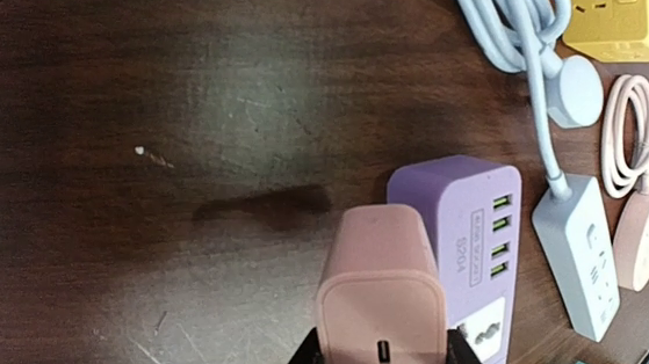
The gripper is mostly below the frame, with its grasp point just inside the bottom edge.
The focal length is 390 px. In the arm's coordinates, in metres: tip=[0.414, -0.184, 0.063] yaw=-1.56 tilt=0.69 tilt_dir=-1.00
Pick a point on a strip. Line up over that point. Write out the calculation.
Strip: at (470, 250)
Spot straight below the gripper: (385, 347)
Error right in the image: about 0.057 m
Error up in the image: about 0.007 m
Image right, in the arm's axes = (cos(yaw), sin(yaw)) = (cos(-1.56), sin(-1.56)) = (0.011, -1.000)
Image up, in the arm's axes = (-sin(yaw), cos(yaw)) = (1.000, 0.011)
Move = error right * image right + error up * image up = 0.057 * (0.011, -1.000) + 0.007 * (1.000, 0.011) = (0.008, -0.057) m
New position = tip + move = (0.414, -0.184) + (0.008, -0.057) = (0.422, -0.241) m
Length of the move = sqrt(0.008^2 + (-0.057)^2) = 0.058 m
Already lined up (within 0.02 m)? 0.058 >= 0.02, so no
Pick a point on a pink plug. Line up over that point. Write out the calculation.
Pink plug: at (383, 320)
Spot straight below the gripper: (385, 347)
Error right in the image: about -0.011 m
Error up in the image: about 0.018 m
Image right, in the arm's axes = (cos(yaw), sin(yaw)) = (cos(-1.56), sin(-1.56)) = (0.011, -1.000)
Image up, in the arm's axes = (-sin(yaw), cos(yaw)) = (1.000, 0.011)
Move = error right * image right + error up * image up = -0.011 * (0.011, -1.000) + 0.018 * (1.000, 0.011) = (0.018, 0.011) m
New position = tip + move = (0.414, -0.184) + (0.018, 0.011) = (0.432, -0.173) m
Length of the move = sqrt(0.018^2 + 0.011^2) = 0.021 m
Already lined up (within 0.02 m)? 0.021 >= 0.02, so no
